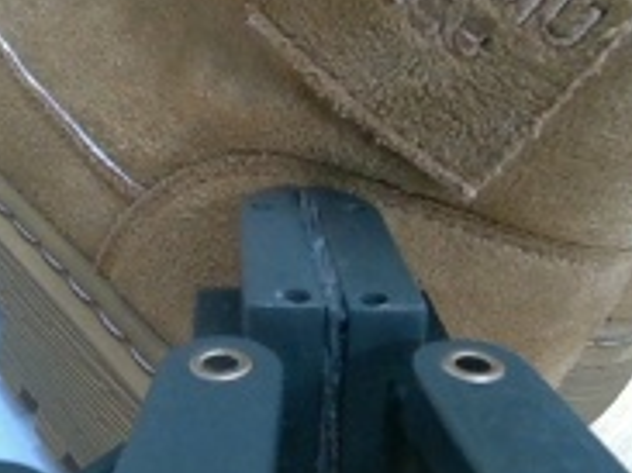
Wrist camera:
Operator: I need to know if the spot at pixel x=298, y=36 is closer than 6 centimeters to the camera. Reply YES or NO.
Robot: NO
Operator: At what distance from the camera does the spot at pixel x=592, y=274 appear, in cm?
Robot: Approximately 11 centimeters
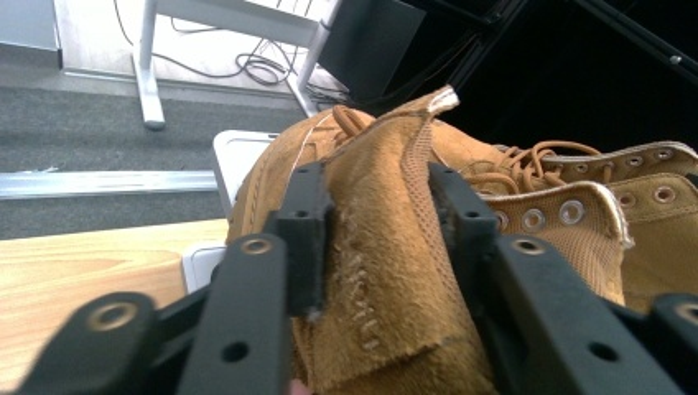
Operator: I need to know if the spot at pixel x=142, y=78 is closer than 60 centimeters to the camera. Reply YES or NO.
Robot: NO
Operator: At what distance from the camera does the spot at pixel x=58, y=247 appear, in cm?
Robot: Approximately 33 centimeters
